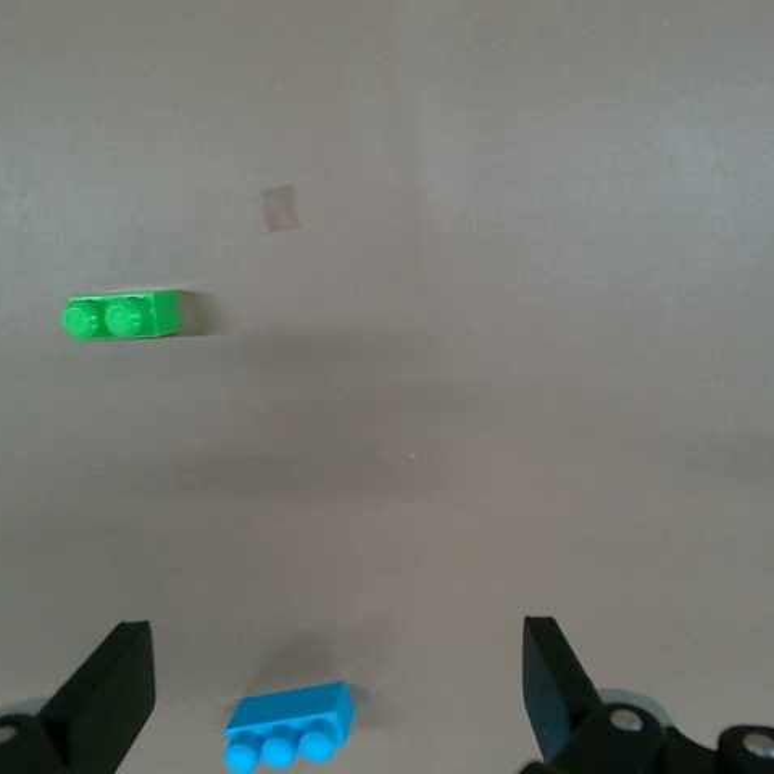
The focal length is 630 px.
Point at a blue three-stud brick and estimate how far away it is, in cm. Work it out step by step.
Position in the image: (287, 731)
Edges: (227, 740), (353, 718)
Apparent span = sqrt((353 - 227)^2 + (740 - 718)^2) = 128 px
Actual span ≈ 10.0 cm
Distance = focal length * actual span / apparent span = 630 * 10.0 / 128 = 49.2 cm
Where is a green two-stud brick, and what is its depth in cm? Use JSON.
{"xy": [121, 316], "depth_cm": 41.9}
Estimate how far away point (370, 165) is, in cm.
42.7
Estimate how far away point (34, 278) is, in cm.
47.4
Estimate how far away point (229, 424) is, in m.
0.480
